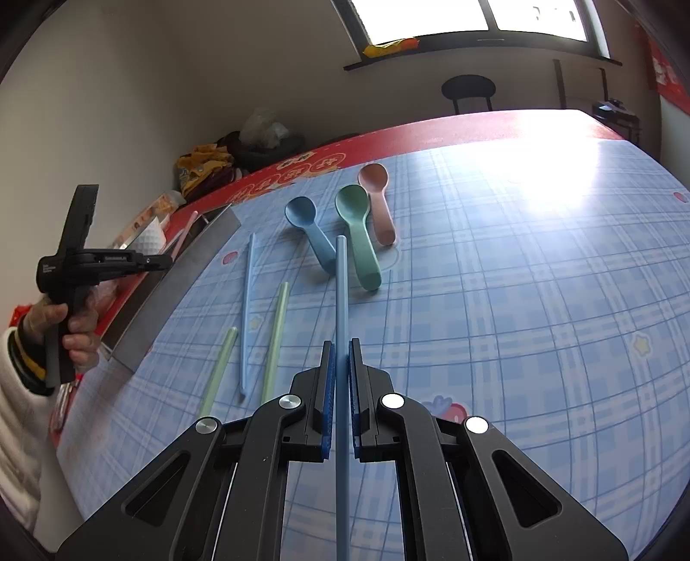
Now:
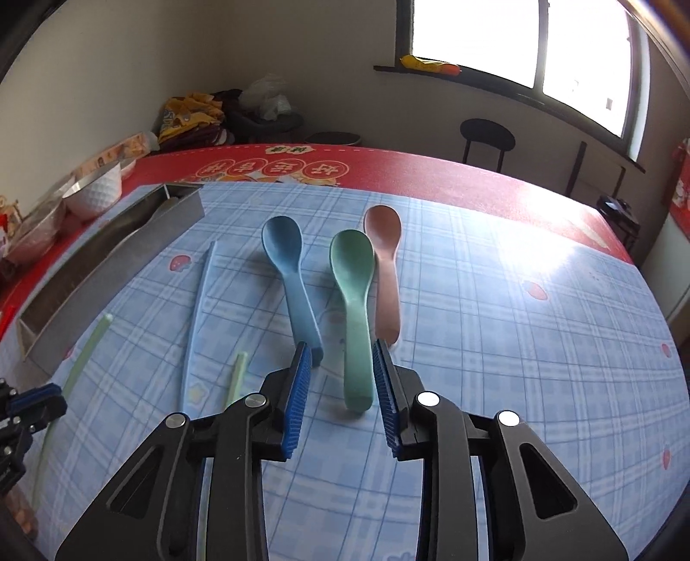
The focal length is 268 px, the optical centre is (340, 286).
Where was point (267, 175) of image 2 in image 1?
[283, 183]
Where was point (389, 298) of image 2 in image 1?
[381, 213]
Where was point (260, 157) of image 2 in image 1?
[274, 174]
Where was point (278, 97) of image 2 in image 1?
[273, 125]
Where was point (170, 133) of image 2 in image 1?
[190, 186]
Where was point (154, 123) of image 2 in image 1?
[173, 183]
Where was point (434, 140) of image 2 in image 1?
[425, 112]
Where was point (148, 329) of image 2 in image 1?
[213, 303]
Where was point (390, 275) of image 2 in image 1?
[379, 200]
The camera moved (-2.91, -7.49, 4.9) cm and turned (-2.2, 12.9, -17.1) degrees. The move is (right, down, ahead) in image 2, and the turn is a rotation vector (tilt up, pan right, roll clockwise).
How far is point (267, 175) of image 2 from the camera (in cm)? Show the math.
Match in image 1: (283, 183)
Lens distortion: too large to triangulate
Depth: about 37.8 cm
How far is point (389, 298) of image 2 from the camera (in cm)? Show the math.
Match in image 1: (381, 213)
Lens distortion: small
With the camera's turn undone = (381, 213) rotated by (2.2, -12.9, 17.1) degrees = (342, 210)
Shift in y = 210 - 298 = -88 px
Pixels from centre = 210 - 286 = -76 px
Depth = (focal length * move down - pixels from centre * move ahead) / shift = (268 * (-7.49) - (-76) * 4.9) / (-88) = (-2007.32 - (-372.4)) / (-88) = -1634.92 / (-88) = 18.6 cm
